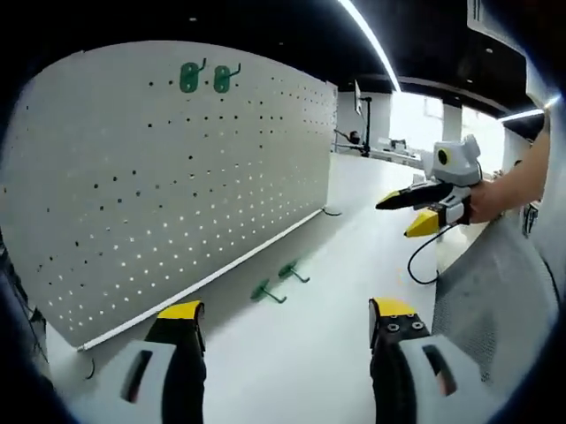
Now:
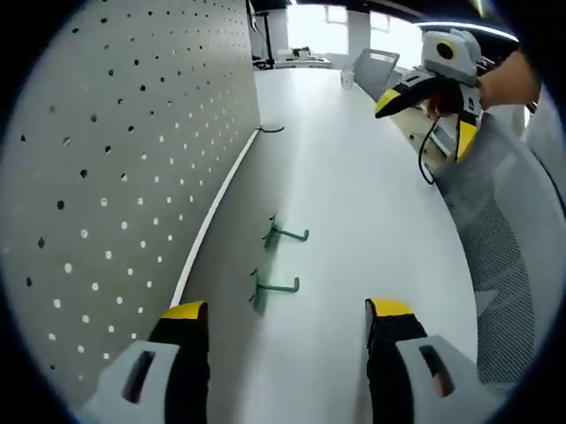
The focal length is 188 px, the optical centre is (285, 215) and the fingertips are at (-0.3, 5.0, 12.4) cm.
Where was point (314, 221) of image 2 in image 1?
[320, 275]
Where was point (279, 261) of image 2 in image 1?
[282, 285]
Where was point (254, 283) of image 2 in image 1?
[262, 288]
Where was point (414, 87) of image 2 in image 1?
[415, 190]
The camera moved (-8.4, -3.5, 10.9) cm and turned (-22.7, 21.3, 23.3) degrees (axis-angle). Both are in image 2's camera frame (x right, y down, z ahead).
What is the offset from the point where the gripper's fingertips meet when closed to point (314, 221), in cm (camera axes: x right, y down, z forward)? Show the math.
Match in image 1: (320, 275)
Lens distortion: small
Without the rotation = (320, 275) rotated by (22.7, -21.3, -23.3) degrees = (255, 196)
Disparity in x = 255 − 314 = -59 px
Pixels from centre = 255 − 285 = -30 px
Depth = (focal length × move right − pixels from centre × move ahead) ÷ disparity = (188 × (-8.4) − (-30) × 10.9) ÷ (-59) = (-1579.2 − (-327)) ÷ (-59) = -1252.2 ÷ (-59) = 21.2 cm
Right of the camera = (x − centre x) × depth ÷ focal length = (314 − 285) × 21.2 ÷ 188 = 3.3 cm
Down from the camera = (y − centre y) × depth ÷ focal length = (221 − 215) × 21.2 ÷ 188 = 0.7 cm
Offset = (right, down, depth) − fingertips = (3.3, 0.7, 21.2) − (-0.3, 5.0, 12.4) = (3.6, -4.3, 8.8) cm
Would the fingertips close on that exact spot? no
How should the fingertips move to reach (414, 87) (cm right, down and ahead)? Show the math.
Match in image 1: (415, 190)
Lens distortion: too large to triangulate
Depth ≈ 15.0 cm
Right of the camera ≈ 16.2 cm
Down from the camera ≈ -16.1 cm
Offset = (right, down, depth) − fingertips = (16.2, -16.1, 15.0) − (-0.3, 5.0, 12.4) = (16.5, -21.1, 2.6) cm
Would the fingertips close on that exact spot? no
